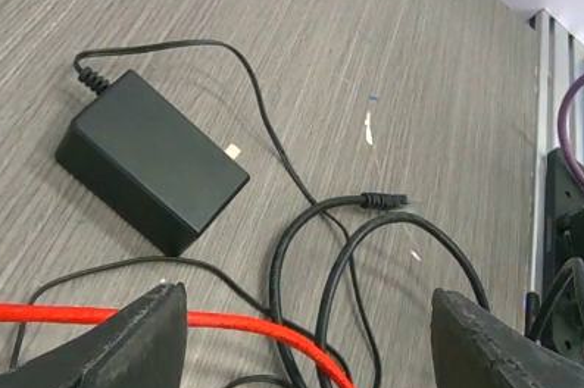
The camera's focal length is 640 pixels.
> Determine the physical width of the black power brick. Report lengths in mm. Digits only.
70
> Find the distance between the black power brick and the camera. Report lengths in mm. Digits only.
267
